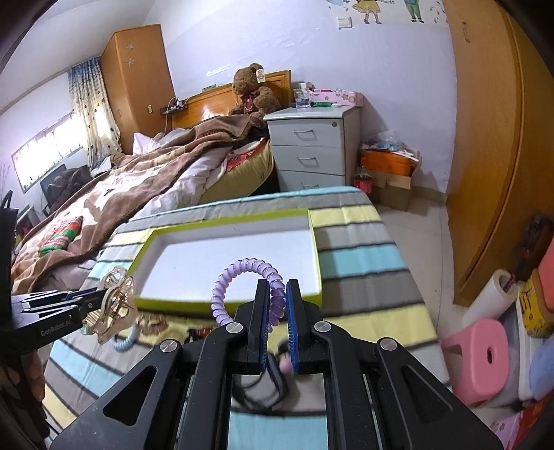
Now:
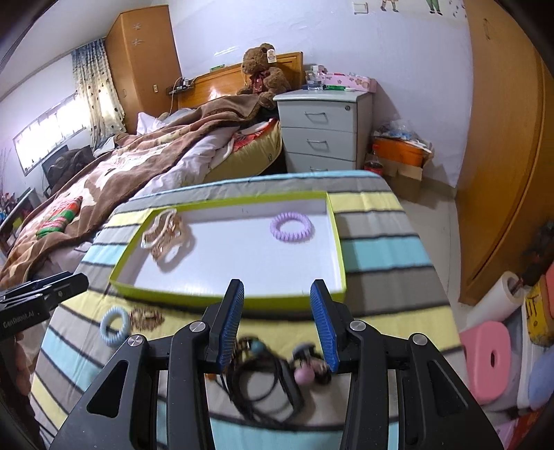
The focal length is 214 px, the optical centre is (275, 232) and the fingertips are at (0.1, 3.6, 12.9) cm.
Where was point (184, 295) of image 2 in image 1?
[186, 303]
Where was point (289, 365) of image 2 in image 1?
[275, 357]
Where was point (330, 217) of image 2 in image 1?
[311, 231]
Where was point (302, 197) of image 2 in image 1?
[288, 214]
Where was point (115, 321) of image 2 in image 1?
[124, 328]
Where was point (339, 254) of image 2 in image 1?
[317, 263]
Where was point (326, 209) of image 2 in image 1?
[308, 224]
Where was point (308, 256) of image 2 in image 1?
[293, 266]
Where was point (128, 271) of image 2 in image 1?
[135, 285]
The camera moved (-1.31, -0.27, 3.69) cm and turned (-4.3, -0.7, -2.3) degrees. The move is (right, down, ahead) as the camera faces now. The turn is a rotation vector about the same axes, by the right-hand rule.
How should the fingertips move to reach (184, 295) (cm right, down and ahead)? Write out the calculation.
Match in image 1: (186, 303)
Lens distortion: too large to triangulate
Depth ≈ 18.6 cm
Right of the camera ≈ -8.7 cm
Down from the camera ≈ 6.0 cm
From the fingertips = (right, down, depth) − fingertips = (-8.7, 6.0, 18.6) − (0.1, 3.6, 12.9) = (-8.8, 2.4, 5.7) cm
If I closed now, would that point be between the fingertips? no
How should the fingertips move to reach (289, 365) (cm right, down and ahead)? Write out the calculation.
Match in image 1: (275, 357)
Lens distortion: noticeable, but triangulation still works here
Corrected for the turn = (275, 357) rotated by (4.3, 0.7, 2.3) degrees = (273, 336)
Disparity in y = 336 − 365 = -29 px
Pixels from centre = 336 − 232 = 104 px
Depth = (focal length × move down − pixels from centre × move ahead) ÷ disparity = (214 × (-0.27) − 104 × 3.69) ÷ (-29) = (-57.78 − 383.76) ÷ (-29) = -441.54 ÷ (-29) = 15.2 cm
Right of the camera ≈ 1.2 cm
Down from the camera ≈ 10.9 cm
From the fingertips = (right, down, depth) − fingertips = (1.2, 10.9, 15.2) − (0.1, 3.6, 12.9) = (1.1, 7.3, 2.3) cm
If I closed now, would that point be between the fingertips? no
